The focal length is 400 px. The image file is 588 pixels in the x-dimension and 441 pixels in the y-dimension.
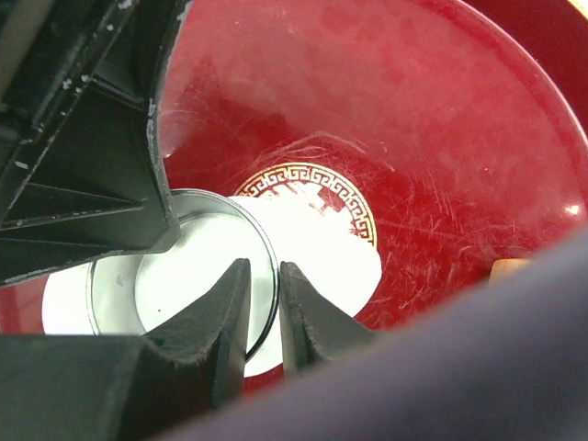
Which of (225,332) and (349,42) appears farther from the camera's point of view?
(349,42)

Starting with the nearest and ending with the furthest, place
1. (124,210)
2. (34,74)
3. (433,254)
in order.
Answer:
(34,74) → (124,210) → (433,254)

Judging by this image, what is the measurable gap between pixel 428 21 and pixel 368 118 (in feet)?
0.192

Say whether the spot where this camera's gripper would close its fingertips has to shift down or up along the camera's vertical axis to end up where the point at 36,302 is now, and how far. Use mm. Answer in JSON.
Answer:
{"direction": "down", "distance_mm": 20}

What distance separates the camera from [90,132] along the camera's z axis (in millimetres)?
93

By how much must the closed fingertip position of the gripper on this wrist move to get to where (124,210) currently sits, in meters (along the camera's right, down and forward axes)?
(-0.042, -0.021, -0.027)

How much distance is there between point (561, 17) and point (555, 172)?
0.067m

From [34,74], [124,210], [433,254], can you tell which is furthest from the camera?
[433,254]

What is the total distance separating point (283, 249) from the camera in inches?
7.12

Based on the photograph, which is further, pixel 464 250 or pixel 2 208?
pixel 464 250

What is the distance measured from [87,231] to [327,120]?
0.387 feet

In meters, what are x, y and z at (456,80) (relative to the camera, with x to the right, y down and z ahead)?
(0.078, -0.067, 0.195)

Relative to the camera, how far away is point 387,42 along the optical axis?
19.7 centimetres

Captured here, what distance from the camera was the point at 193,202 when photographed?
177mm

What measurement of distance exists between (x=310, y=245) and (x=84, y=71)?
0.126 meters

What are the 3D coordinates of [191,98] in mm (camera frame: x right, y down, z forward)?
(-50, -59, 192)

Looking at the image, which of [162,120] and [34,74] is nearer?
[34,74]

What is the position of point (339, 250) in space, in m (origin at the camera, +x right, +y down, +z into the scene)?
(0.020, 0.013, 0.181)

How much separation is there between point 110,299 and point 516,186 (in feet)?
0.624

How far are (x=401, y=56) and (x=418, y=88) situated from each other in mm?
18

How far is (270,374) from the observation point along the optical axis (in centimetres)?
17.4

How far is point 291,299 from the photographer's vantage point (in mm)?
103

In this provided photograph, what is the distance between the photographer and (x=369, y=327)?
17.9 centimetres

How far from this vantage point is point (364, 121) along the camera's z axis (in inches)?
7.54

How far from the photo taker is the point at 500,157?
19.0 cm

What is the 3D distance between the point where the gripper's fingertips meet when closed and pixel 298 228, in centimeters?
3.9

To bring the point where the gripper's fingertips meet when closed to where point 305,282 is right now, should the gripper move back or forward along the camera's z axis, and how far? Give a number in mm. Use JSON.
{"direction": "back", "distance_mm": 30}
